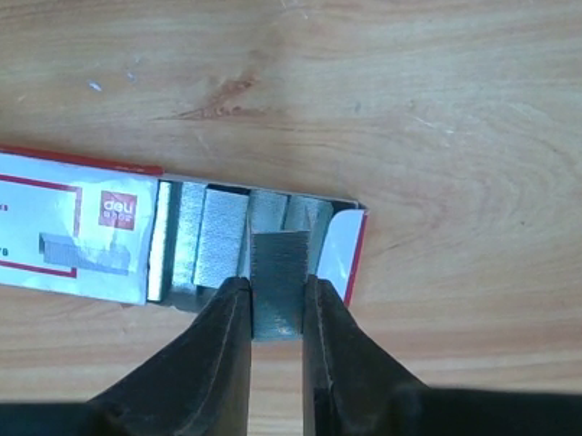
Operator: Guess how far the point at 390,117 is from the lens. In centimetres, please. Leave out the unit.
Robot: 17.4
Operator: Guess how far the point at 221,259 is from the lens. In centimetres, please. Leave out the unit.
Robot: 17.6
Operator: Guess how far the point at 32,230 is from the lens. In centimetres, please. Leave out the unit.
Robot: 17.1
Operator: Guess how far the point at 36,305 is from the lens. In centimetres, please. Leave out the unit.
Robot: 19.0
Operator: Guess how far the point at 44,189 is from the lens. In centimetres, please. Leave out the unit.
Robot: 16.9
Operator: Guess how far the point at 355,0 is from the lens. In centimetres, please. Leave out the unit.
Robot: 16.6
